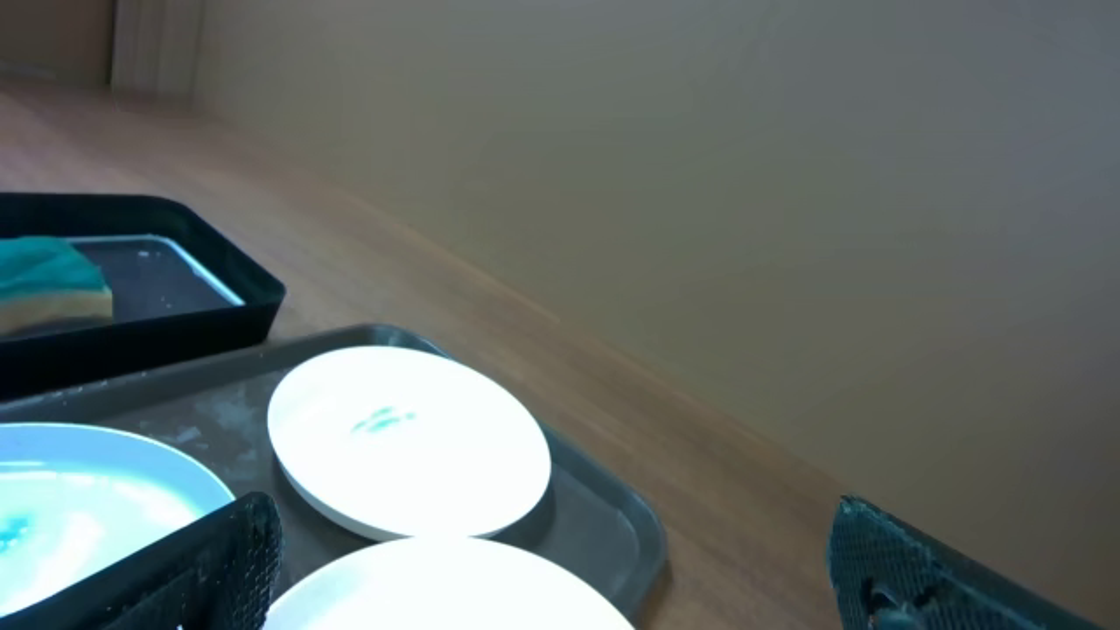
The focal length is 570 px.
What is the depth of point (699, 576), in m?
0.381
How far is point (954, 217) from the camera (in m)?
0.490
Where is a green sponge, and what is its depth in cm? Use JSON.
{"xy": [56, 291], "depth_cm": 35.2}
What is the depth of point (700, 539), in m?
0.416
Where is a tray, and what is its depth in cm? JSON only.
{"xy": [193, 403], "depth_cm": 34.5}
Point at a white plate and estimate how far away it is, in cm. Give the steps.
Pixel: (410, 447)
Edges: (273, 448), (543, 435)
Apparent size = √((543 - 273)² + (448 - 435)²) = 270 px
Physical size ≈ 17.9 cm
Depth = focal length · physical size / apparent size = 570 · 17.9 / 270 = 37.8 cm
